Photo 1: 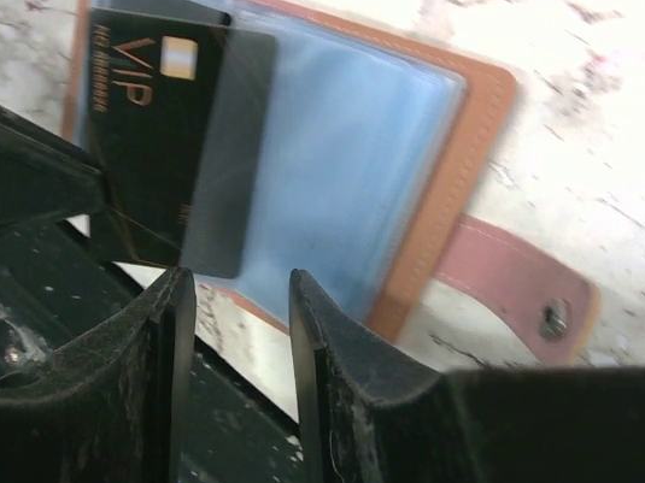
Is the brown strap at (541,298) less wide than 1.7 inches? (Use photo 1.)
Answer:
Yes.
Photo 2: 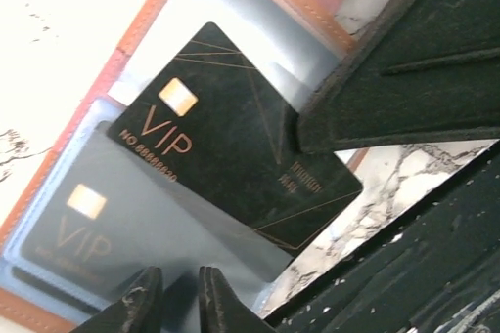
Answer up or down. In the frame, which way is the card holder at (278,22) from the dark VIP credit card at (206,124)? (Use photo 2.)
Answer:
Up.
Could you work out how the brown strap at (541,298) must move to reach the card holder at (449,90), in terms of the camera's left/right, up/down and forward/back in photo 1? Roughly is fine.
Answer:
1 inch to the left, 2 inches up, 0 inches back.
